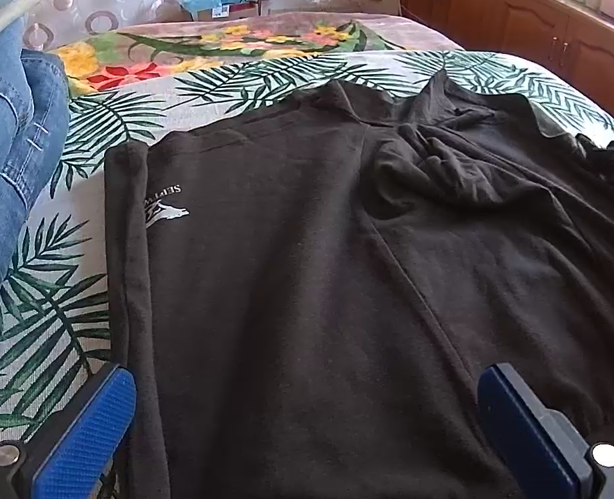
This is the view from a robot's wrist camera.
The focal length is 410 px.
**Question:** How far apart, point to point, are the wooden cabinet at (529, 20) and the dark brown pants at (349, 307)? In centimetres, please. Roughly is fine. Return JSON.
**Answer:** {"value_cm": 166}

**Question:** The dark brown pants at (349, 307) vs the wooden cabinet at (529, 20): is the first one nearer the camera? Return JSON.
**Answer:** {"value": true}

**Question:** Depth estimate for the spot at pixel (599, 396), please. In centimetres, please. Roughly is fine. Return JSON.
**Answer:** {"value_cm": 14}

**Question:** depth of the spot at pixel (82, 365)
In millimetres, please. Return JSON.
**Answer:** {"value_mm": 148}

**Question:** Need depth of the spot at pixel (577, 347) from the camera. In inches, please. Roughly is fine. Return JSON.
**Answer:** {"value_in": 6}

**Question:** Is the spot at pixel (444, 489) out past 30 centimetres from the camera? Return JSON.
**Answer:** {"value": false}

